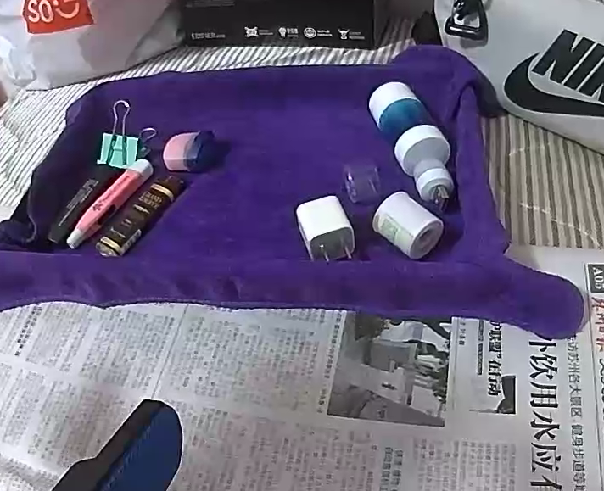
Input: Please estimate how far the white plug at (325, 229) lies from the purple towel at (243, 273). In meters, please. Reply in plain English.
Output: That's roughly 0.054 metres.
Input: please estimate depth for the purple towel at (243, 273)
In meters, please. Reply in plain English.
Output: Its depth is about 0.285 metres.
Input: Distance between pixel (201, 146) and the white cylinder at (408, 225) please
In meters, please. Reply in plain English.
Output: The distance is about 0.175 metres.
Input: How far is the blue-and-white bottle at (396, 109) from me, looking through this camera? In meters, please. Reply in plain English.
Output: The camera is 0.356 metres from the blue-and-white bottle at (396, 109).
